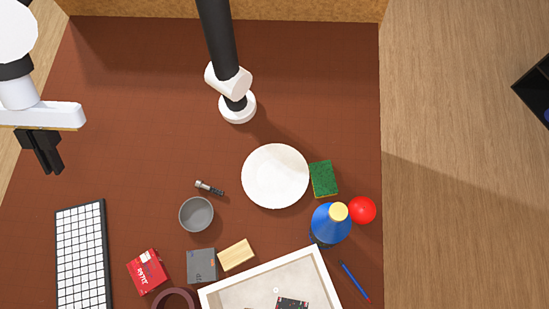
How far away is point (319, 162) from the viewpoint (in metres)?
0.85

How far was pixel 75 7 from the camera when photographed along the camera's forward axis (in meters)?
1.07

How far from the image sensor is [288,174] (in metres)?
0.87

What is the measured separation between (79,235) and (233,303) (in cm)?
42.3

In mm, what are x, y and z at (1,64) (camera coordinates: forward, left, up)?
(395, 324, 106)

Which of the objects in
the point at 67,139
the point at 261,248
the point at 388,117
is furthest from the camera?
the point at 388,117

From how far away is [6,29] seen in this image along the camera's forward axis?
0.38 m

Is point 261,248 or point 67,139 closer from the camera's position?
point 261,248

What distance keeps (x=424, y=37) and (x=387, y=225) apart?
47.75 inches

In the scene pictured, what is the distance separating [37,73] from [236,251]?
2156mm

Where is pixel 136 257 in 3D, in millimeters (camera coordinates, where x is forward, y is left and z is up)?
(800, 330, -248)

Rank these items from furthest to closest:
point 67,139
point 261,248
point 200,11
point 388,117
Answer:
point 388,117 → point 67,139 → point 261,248 → point 200,11

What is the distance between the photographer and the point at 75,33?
1082 millimetres

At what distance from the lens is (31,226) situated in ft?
2.85

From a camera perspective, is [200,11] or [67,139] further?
[67,139]

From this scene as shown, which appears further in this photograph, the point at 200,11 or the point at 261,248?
the point at 261,248

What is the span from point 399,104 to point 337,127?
1.19 m

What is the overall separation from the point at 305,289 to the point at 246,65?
0.64 meters

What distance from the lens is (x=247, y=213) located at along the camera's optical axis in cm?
84.6

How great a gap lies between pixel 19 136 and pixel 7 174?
190.6 centimetres

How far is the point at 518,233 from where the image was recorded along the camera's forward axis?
5.450ft

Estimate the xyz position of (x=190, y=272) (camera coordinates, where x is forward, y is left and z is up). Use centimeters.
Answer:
(77.9, 19.7, -27.6)

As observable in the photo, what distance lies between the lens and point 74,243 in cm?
83.0
